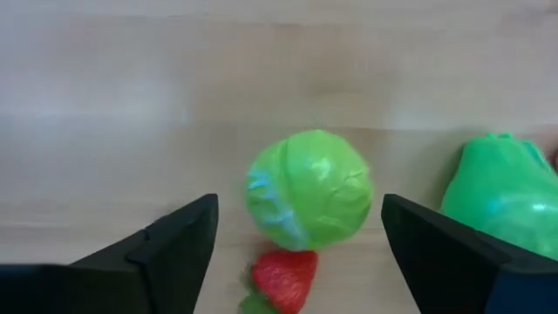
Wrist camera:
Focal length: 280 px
In the plane at right angles to the fingers, the tool must move to align with the strawberry by 0.9 cm to the left and 4.4 cm down.
The approach-axis offset between the TCP and the strawberry is 1.0 cm.
